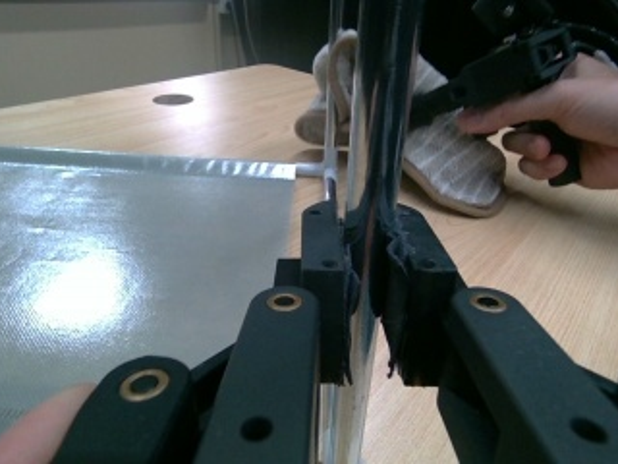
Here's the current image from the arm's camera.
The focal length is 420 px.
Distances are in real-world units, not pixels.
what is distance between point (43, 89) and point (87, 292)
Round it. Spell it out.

One hundred fifty-four centimetres.

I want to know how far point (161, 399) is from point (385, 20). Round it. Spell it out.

Seven centimetres.

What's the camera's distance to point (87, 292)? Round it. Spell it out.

Twenty-three centimetres.

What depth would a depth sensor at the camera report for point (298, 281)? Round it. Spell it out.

Nine centimetres.

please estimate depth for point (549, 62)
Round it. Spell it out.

Twenty-seven centimetres.

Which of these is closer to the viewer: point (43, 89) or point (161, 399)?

Point (161, 399).

